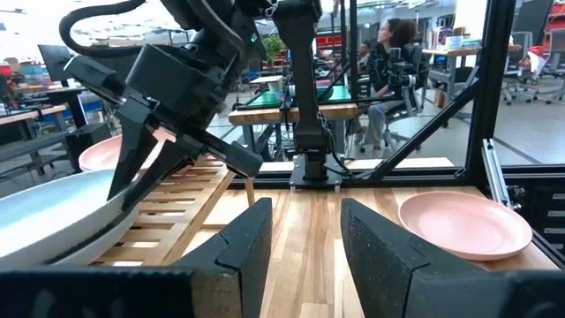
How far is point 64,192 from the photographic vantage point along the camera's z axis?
12.70 inches

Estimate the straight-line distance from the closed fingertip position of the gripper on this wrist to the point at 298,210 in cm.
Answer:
51.2

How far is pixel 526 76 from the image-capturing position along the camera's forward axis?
4.448m

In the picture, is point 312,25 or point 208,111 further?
point 312,25

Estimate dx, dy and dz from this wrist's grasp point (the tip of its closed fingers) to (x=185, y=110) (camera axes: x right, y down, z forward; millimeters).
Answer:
(-83, -56, 100)

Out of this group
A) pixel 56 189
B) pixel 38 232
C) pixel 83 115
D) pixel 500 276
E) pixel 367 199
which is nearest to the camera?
pixel 500 276

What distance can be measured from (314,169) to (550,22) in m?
5.602

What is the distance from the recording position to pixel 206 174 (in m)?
0.410

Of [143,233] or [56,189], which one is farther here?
[56,189]

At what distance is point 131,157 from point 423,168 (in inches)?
26.47

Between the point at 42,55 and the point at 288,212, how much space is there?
406.6cm

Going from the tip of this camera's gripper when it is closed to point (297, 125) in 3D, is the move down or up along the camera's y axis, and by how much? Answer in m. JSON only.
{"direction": "up", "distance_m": 0.099}

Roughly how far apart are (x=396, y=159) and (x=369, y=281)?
0.632 m

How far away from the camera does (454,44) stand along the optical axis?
11.561ft

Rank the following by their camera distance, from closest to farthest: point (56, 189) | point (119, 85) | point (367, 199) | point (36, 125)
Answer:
point (119, 85)
point (56, 189)
point (367, 199)
point (36, 125)

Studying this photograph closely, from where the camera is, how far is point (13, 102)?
2.904 metres

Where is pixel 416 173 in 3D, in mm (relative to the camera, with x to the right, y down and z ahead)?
(320, 30, 692)

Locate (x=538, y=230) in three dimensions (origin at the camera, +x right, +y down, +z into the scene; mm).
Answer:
(576, 159, 643)

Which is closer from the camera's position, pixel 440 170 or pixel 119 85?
pixel 119 85

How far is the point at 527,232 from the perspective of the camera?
1.452 ft

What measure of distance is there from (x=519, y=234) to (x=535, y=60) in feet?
18.116

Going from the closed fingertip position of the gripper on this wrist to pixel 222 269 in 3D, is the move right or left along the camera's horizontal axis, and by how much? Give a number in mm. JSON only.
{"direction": "left", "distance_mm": 22}

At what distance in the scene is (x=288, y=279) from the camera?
1.424 feet

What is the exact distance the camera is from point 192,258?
61 millimetres

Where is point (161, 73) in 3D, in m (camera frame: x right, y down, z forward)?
(-0.087, -0.062, 0.200)

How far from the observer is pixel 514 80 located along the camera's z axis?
178.04 inches
